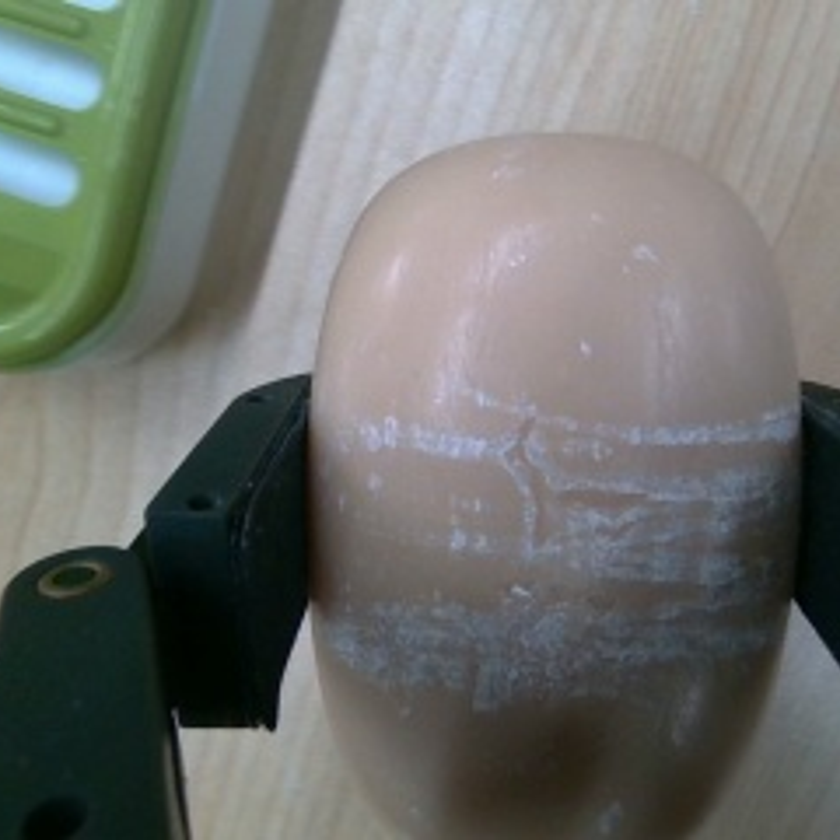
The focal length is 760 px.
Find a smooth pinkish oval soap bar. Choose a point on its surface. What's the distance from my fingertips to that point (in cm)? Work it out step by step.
Where the fingertips would meet: pixel (533, 433), depth ≈ 11.2 cm
Smooth pinkish oval soap bar: pixel (554, 397), depth ≈ 7.1 cm
Ahead = object depth − fingertip depth = 7.1 − 11.2 = -4.1 cm
Right of the fingertips ≈ -0.2 cm
Down from the fingertips ≈ -0.4 cm
Distance = √(ahead² + right² + down²) = √((-4.1)² + (-0.2)² + (-0.4)²) = 4.1 cm
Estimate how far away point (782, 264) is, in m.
0.132
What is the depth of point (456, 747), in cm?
7.7
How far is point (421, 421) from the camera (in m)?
0.073
